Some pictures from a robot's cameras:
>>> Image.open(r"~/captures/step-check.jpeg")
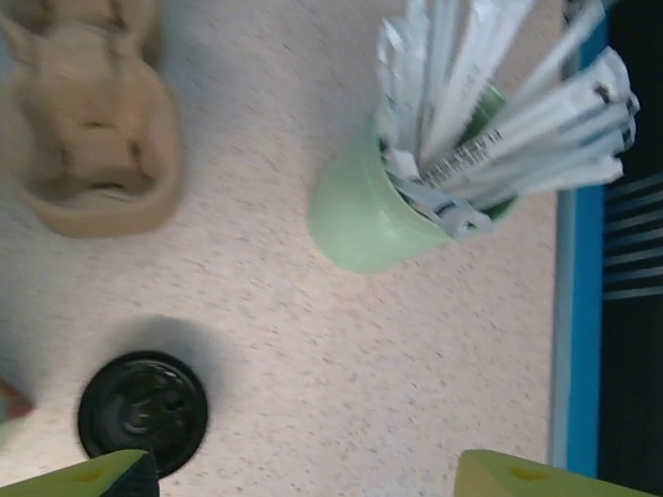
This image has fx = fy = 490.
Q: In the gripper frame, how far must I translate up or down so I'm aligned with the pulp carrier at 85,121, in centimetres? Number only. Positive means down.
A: -3.3
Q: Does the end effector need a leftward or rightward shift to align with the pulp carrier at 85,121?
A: left
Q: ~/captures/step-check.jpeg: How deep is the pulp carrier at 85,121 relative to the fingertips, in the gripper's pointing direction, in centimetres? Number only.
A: 27.6
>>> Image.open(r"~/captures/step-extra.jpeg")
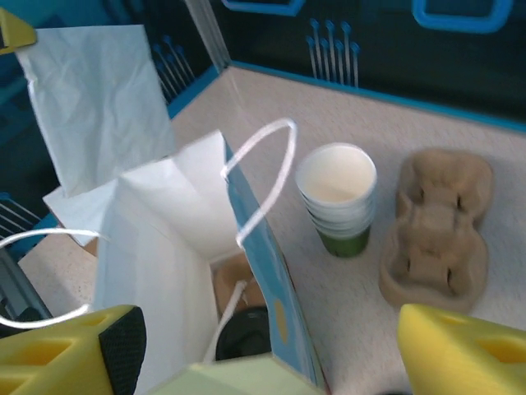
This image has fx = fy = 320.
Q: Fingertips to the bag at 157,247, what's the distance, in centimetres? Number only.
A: 28.5
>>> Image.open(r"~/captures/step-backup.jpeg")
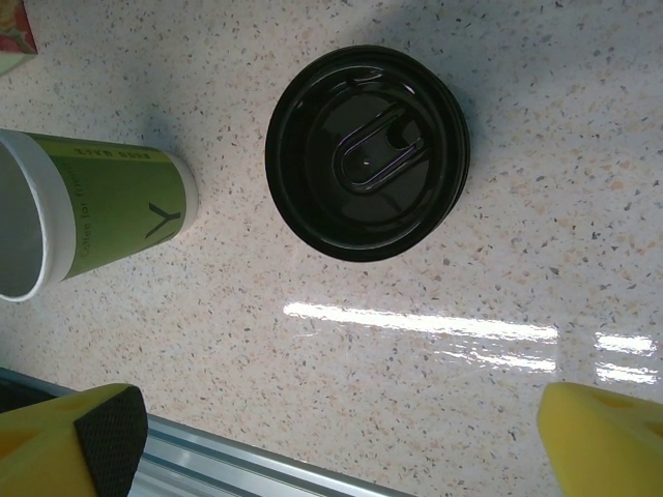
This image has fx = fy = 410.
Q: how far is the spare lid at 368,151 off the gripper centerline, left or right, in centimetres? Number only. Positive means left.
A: -1.4
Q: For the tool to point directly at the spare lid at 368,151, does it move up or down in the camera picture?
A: up
